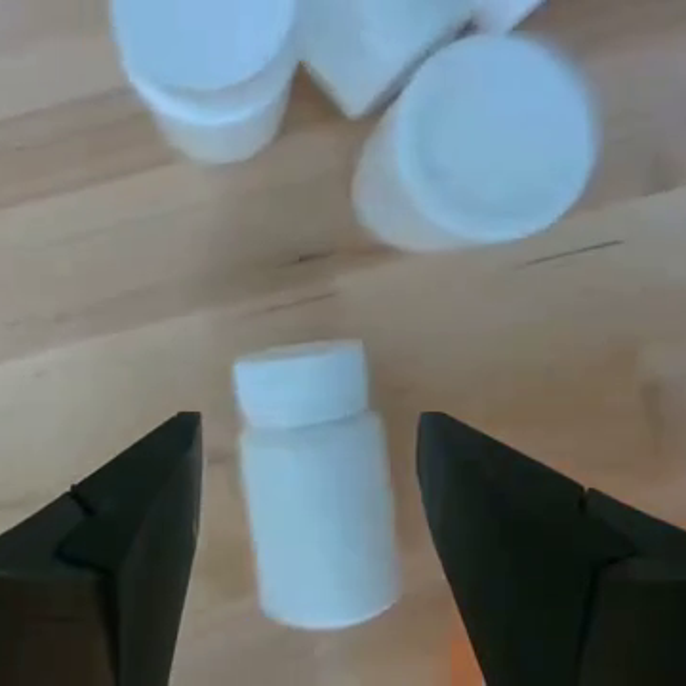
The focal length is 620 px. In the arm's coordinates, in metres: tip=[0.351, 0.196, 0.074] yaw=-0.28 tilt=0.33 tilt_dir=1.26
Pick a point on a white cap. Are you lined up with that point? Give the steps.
White cap: pixel (300, 382)
Where the gripper would land: (302, 412)
Gap right in the image ≈ -0.001 m
Gap up in the image ≈ 0.007 m
Image right, in the arm's axes = (cos(yaw), sin(yaw)) = (cos(-0.28), sin(-0.28)) = (0.961, -0.276)
Image up, in the arm's axes = (-sin(yaw), cos(yaw)) = (0.276, 0.961)
Move = gap right × image right + gap up × image up = -0.001 × (0.961, -0.276) + 0.007 × (0.276, 0.961) = (0.001, 0.007) m
Target = tip + move = (0.351, 0.196) + (0.001, 0.007) = (0.352, 0.203) m
Length of the move = √(0.001² + 0.007²) = 0.007 m
Lined up (within 0.02 m)? 0.007 < 0.02, so yes
